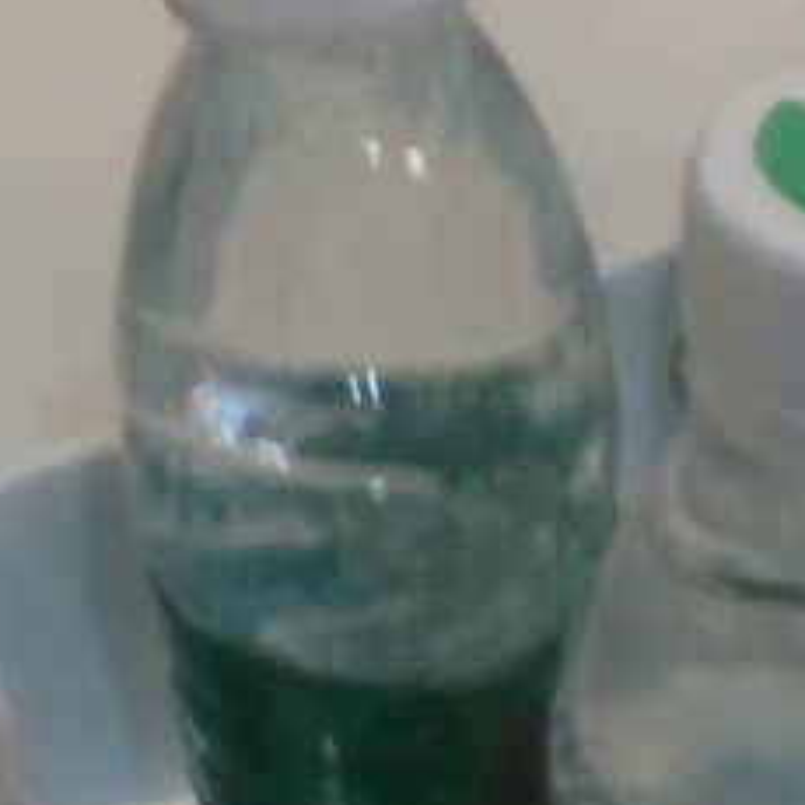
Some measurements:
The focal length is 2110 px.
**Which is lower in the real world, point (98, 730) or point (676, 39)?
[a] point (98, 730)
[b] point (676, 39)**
[b]

